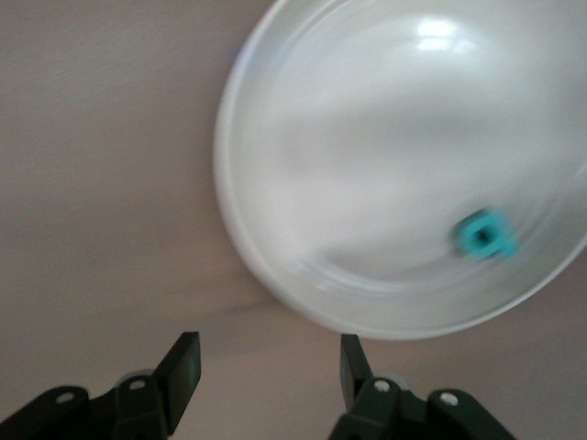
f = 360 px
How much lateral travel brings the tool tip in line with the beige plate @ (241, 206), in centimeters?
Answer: Around 1.7 centimeters left.
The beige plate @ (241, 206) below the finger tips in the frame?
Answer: No.
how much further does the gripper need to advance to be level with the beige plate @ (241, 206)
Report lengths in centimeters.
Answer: About 2.7 centimeters along the axis.
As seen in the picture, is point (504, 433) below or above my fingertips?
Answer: Point (504, 433) appears below the fingertips in the picture.
